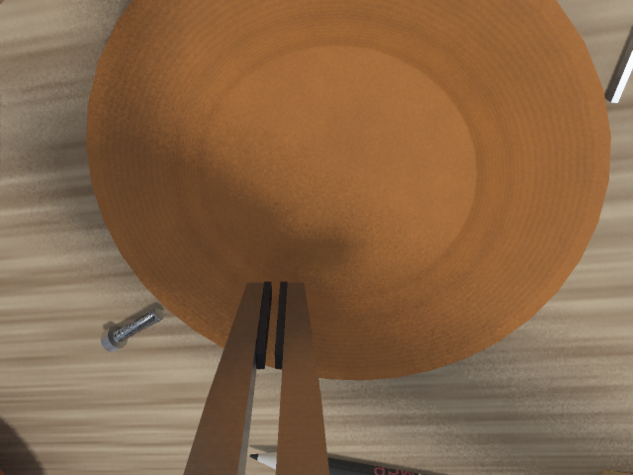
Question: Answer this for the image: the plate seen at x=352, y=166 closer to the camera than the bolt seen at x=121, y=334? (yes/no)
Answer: Yes.

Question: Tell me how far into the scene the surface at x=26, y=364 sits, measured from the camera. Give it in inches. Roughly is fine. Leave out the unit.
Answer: 9

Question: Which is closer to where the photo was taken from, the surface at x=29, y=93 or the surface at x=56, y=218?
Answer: surface at x=29, y=93

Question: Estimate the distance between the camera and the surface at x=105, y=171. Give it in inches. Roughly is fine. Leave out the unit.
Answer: 6

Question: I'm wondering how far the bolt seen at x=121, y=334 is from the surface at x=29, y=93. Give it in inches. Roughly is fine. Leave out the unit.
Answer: 4

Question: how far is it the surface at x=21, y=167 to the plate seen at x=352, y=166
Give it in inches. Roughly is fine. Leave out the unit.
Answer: 4

